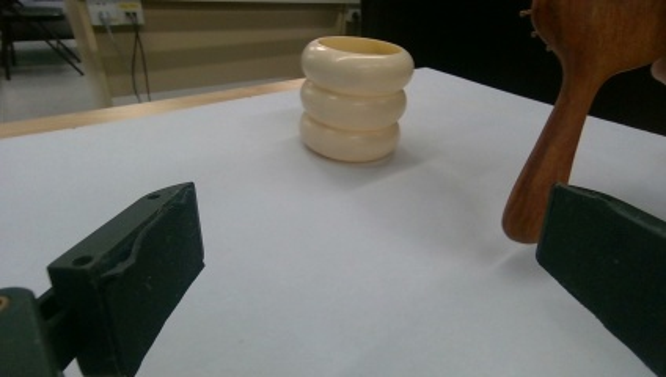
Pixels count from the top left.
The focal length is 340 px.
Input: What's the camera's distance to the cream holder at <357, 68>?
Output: 28 cm.
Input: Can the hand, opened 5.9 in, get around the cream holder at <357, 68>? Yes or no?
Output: Yes.
